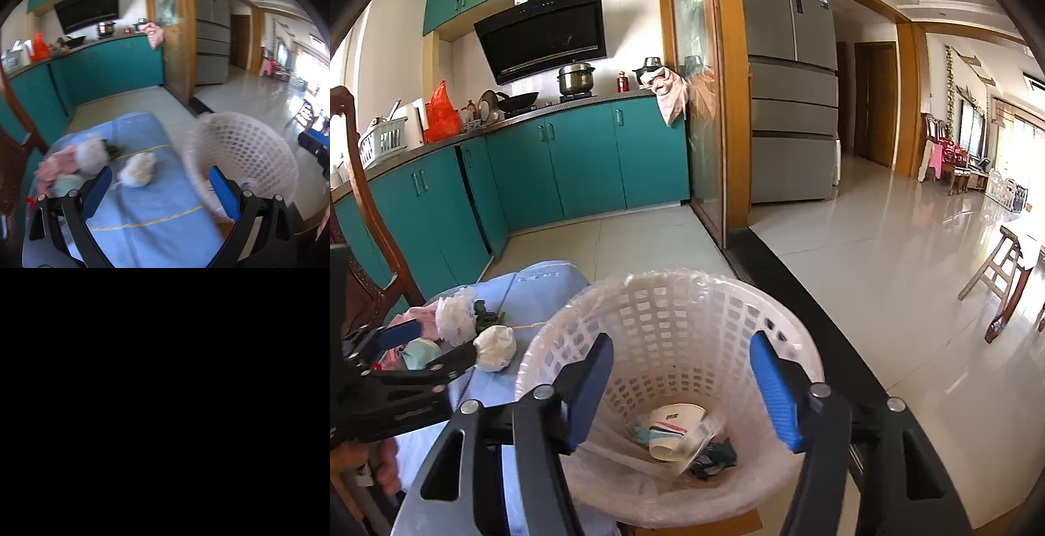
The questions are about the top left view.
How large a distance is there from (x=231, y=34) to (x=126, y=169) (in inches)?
200.95

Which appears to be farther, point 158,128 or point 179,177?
point 158,128

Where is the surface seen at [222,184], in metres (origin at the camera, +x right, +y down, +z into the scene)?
(0.048, 0.039, 0.084)

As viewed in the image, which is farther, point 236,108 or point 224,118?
point 236,108

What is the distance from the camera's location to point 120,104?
1375mm

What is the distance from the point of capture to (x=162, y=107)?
1.268 m

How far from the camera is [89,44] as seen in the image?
1.002m

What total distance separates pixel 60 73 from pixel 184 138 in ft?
4.783

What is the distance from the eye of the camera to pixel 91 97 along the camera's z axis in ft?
4.637

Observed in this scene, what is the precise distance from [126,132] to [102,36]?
61.76 inches

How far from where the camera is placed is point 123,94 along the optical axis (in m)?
1.559

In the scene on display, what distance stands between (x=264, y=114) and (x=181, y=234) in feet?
5.624

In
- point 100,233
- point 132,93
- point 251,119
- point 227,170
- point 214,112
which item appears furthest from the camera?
point 132,93

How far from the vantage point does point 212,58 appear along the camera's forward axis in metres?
1.430

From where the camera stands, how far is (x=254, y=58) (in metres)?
2.598

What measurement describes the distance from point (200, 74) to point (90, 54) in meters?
1.432

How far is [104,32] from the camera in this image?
1.079 m

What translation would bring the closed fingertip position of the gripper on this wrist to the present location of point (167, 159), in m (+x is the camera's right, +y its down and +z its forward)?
(0.017, 0.022, 0.140)

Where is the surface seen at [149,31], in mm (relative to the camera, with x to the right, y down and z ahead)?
(-124, -1170, 1113)

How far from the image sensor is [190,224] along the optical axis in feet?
0.541

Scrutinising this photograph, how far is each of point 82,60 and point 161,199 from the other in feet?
5.149

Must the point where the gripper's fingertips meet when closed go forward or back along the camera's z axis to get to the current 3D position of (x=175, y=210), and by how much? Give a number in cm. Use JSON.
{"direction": "forward", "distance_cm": 5.6}

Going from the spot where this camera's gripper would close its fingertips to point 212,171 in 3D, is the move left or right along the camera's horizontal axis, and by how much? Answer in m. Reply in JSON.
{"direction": "right", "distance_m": 0.048}

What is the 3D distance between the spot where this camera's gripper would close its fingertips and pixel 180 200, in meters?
0.115

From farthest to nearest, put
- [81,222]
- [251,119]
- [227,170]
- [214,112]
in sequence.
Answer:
[214,112] → [227,170] → [251,119] → [81,222]

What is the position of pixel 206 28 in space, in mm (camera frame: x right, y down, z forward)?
(589, -1328, 1121)

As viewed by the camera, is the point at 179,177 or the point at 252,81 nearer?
the point at 179,177
